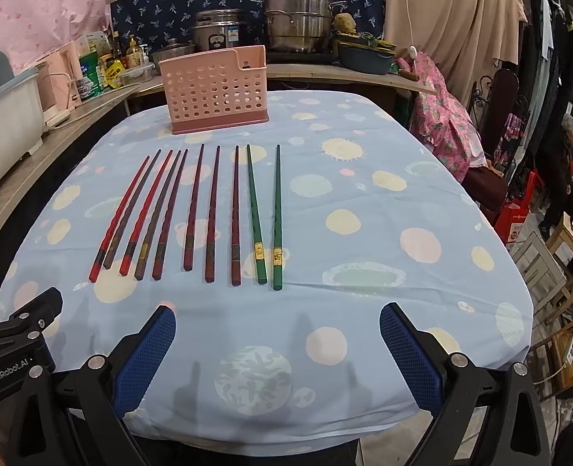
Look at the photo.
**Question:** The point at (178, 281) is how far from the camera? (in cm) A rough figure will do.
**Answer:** It's about 20 cm away.

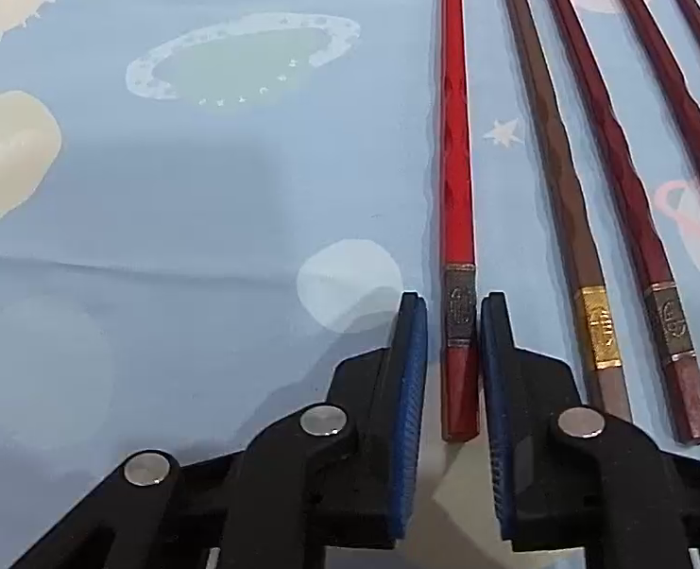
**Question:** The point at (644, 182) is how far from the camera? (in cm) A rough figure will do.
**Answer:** It's about 14 cm away.

